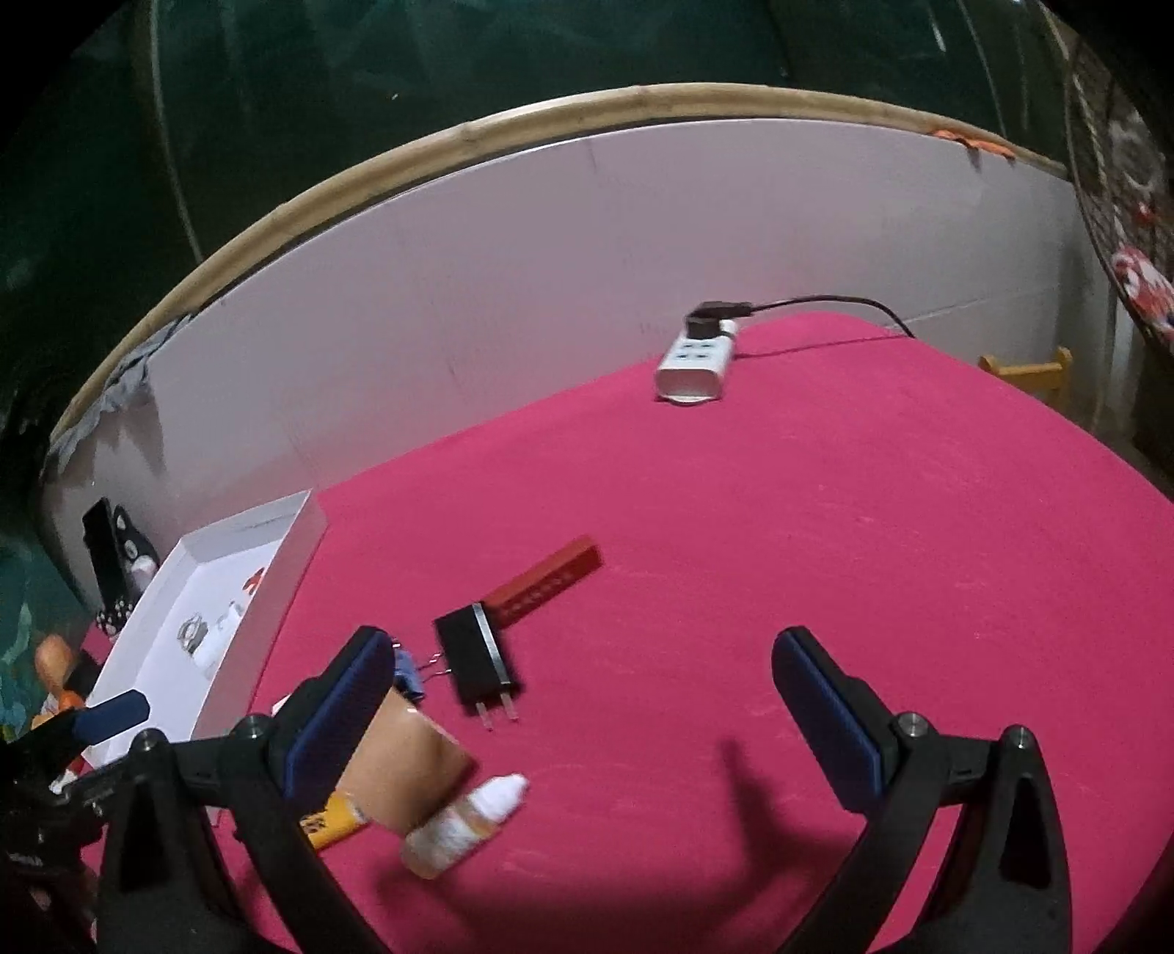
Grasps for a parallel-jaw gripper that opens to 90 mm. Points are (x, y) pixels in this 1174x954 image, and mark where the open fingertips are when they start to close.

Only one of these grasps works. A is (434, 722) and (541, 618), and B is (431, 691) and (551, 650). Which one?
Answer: B

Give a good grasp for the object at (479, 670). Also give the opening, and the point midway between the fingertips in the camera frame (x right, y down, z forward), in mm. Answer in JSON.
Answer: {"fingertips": [[443, 691], [537, 652]], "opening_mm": 52, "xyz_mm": [-45, 85, 202]}

